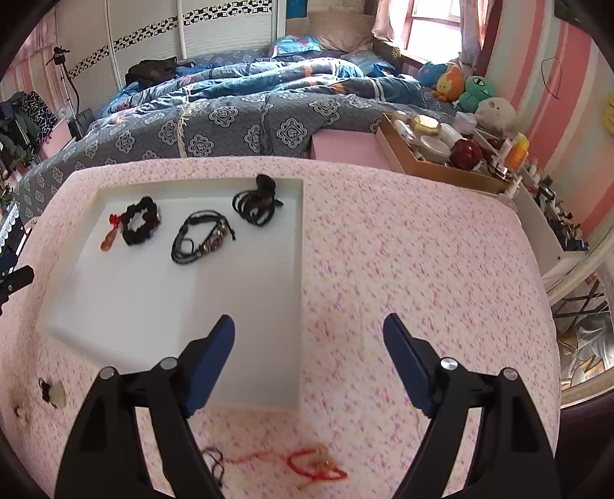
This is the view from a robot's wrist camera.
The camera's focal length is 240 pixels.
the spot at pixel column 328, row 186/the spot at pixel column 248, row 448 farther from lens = the spot at pixel column 328, row 186
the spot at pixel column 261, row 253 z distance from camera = 24 cm
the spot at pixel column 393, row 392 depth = 17 cm
